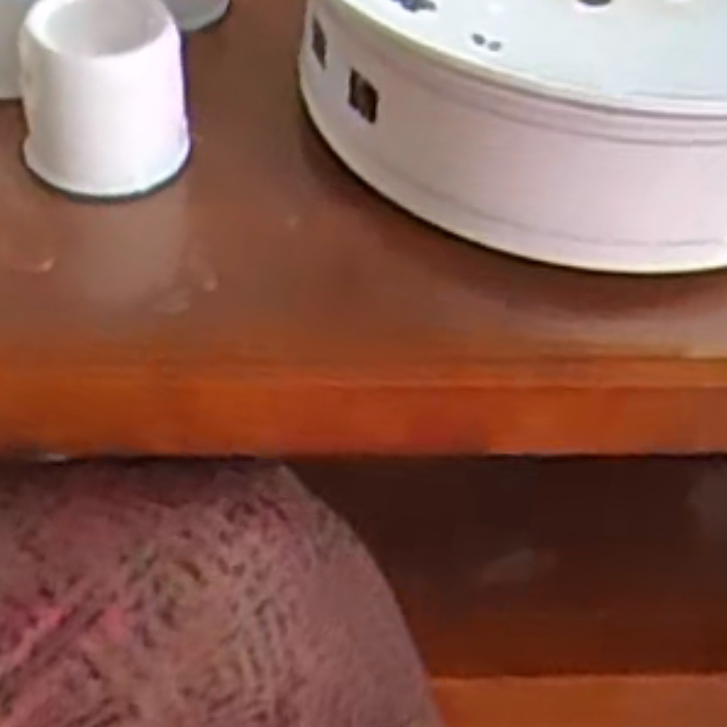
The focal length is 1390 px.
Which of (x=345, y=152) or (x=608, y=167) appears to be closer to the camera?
(x=608, y=167)

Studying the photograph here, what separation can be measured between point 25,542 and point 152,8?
0.176 metres

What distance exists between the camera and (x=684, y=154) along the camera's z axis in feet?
1.300

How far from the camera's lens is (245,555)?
0.417m

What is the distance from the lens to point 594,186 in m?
0.406

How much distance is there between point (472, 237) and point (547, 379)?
0.054m

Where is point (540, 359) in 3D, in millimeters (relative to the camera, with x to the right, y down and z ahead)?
(53, -1, 420)

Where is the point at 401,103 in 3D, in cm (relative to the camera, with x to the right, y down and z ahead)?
(1.2, -7.9, 42.5)

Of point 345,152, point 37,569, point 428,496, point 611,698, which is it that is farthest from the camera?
point 428,496

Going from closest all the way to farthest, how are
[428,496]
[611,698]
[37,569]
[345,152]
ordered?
[37,569] → [345,152] → [611,698] → [428,496]

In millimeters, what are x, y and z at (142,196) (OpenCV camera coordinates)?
(-73, -55, 461)

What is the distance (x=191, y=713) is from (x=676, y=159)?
21.4 cm

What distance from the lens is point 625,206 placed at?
41.2cm

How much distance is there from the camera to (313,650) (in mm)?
437

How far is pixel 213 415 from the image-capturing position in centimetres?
42.3

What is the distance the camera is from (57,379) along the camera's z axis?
41.4cm

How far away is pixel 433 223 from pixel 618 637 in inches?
9.17

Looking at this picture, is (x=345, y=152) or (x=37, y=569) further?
(x=345, y=152)

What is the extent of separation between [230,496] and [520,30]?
17.3 centimetres

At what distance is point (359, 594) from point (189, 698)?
79 millimetres

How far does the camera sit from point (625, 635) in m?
0.595

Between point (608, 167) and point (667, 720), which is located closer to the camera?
point (608, 167)

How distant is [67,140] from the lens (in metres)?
0.447
